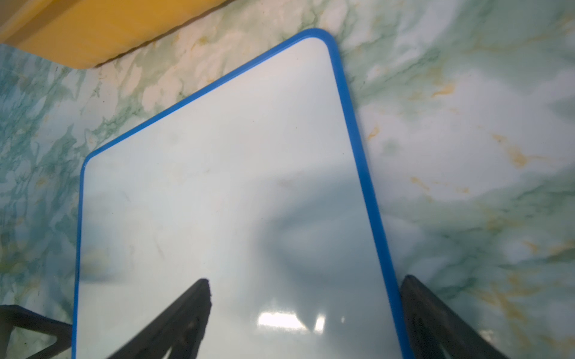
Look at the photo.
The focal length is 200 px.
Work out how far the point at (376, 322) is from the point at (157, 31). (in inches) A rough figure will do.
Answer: about 10 in
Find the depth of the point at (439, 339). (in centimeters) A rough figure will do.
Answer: about 7 cm
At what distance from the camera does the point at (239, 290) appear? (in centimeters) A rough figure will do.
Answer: about 13 cm
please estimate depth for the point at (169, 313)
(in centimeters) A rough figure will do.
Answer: about 7 cm
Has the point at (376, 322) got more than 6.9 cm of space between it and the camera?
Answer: yes
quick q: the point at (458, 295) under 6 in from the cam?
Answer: yes
